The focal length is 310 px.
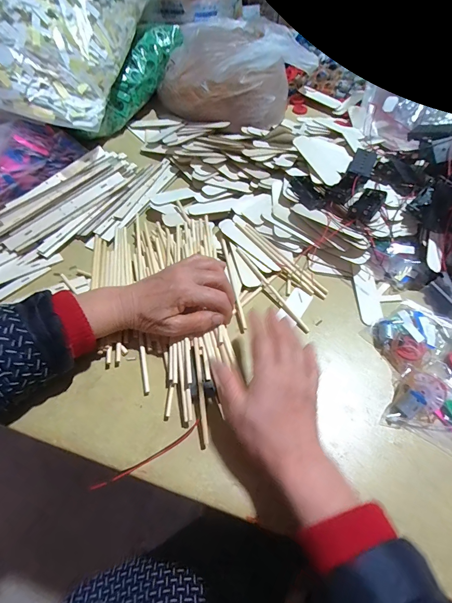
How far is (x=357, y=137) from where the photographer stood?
1.715 ft

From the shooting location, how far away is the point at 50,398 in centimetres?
34.1

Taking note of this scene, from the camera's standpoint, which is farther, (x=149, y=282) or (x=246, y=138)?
(x=246, y=138)

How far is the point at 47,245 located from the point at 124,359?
0.21 m

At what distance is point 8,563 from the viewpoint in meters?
0.80

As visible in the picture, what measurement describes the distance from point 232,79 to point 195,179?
0.20m

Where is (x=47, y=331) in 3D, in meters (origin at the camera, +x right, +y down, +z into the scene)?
(-0.171, 0.029, 0.301)

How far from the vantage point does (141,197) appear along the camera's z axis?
504mm

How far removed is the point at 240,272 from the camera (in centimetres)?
42.6

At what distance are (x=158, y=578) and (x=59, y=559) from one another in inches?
24.07

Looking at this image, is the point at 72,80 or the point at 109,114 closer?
the point at 72,80

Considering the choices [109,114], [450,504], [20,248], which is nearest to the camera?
[450,504]

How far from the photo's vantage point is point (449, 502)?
29.7 centimetres

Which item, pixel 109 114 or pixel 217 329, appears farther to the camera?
pixel 109 114

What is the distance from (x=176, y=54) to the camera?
0.60m

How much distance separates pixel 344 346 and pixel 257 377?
0.485 feet

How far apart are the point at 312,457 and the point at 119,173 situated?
476 mm

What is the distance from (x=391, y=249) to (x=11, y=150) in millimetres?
560

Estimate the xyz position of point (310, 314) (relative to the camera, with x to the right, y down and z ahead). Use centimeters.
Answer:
(10.9, 1.7, 40.5)

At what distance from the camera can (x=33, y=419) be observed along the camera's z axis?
0.33 m

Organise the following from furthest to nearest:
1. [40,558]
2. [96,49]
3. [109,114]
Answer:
[40,558] > [109,114] > [96,49]

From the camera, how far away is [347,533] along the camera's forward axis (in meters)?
0.22

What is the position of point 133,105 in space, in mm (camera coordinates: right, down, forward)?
(-176, -371, 595)
